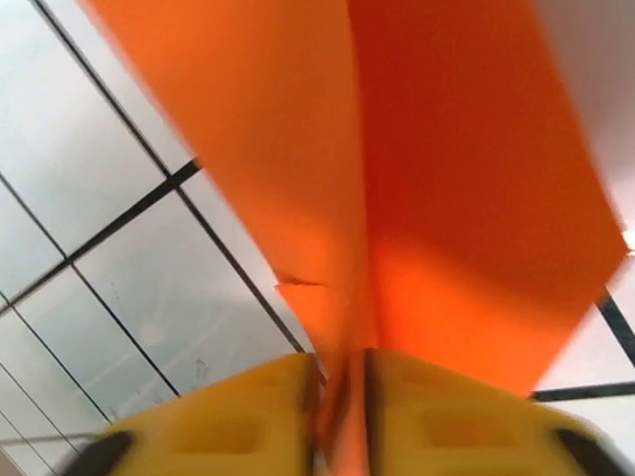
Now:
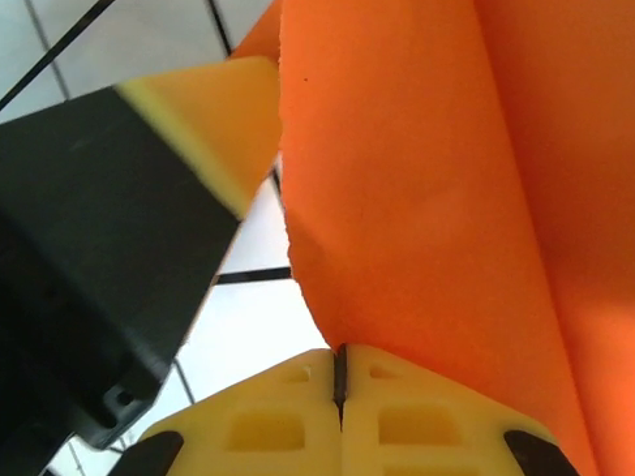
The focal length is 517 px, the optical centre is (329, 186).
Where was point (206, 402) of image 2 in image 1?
on the gripper
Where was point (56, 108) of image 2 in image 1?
moved
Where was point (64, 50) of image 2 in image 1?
out of view
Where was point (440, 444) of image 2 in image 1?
on the gripper
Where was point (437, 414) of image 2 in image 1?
on the gripper
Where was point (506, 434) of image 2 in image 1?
on the gripper
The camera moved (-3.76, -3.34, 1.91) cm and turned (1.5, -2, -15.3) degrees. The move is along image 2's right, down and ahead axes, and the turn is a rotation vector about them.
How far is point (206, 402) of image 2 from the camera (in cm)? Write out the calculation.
Same point in image 1: it moves with the camera, so can't triangulate
Depth by eye ≈ 7.1 cm
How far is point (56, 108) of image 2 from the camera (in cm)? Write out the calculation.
Same point in image 1: it moved, so can't triangulate
Depth by eye ≈ 9.6 cm
